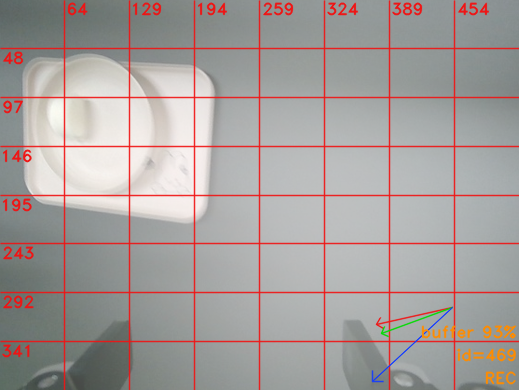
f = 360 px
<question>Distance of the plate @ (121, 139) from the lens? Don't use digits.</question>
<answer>Five hundred forty-four millimetres.</answer>
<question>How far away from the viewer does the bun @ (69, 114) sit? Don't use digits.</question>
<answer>Five hundred fourteen millimetres.</answer>
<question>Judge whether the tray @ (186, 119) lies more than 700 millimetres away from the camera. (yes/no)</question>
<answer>No.</answer>
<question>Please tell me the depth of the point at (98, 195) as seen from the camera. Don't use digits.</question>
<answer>Five hundred sixty-six millimetres.</answer>
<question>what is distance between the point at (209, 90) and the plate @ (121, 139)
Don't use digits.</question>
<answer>One hundred fifty-five millimetres.</answer>
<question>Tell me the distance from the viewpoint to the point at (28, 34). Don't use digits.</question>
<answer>Five hundred fifty millimetres.</answer>
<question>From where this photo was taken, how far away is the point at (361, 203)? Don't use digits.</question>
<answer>Five hundred two millimetres.</answer>
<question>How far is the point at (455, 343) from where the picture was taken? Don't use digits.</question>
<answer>Five hundred five millimetres.</answer>
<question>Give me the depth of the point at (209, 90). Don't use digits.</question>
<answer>Five hundred twelve millimetres.</answer>
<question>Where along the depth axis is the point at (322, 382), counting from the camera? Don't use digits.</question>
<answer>Five hundred forty-six millimetres.</answer>
